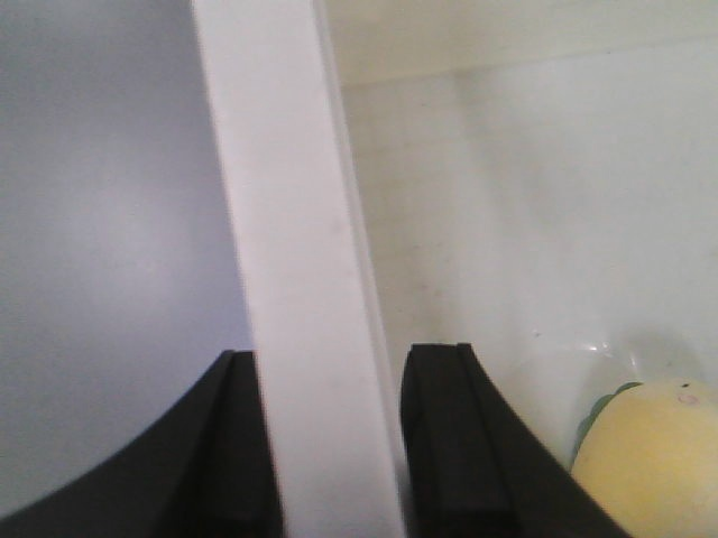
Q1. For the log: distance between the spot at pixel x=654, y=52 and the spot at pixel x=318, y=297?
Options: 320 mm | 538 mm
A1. 320 mm

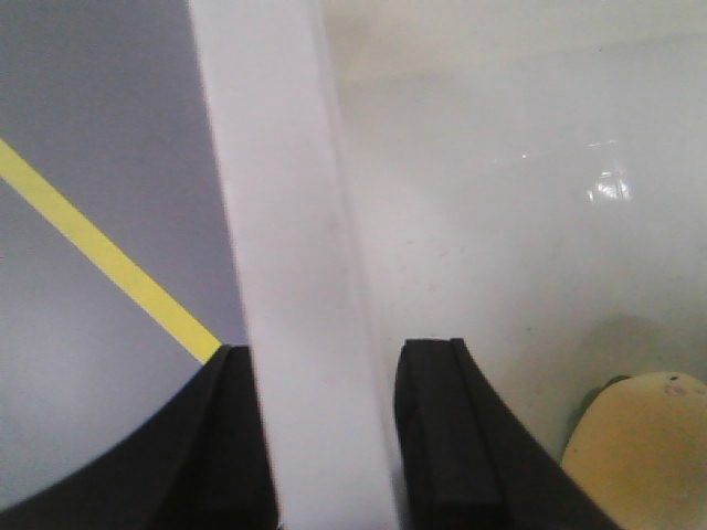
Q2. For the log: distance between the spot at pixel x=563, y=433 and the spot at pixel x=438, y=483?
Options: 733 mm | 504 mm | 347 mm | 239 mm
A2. 239 mm

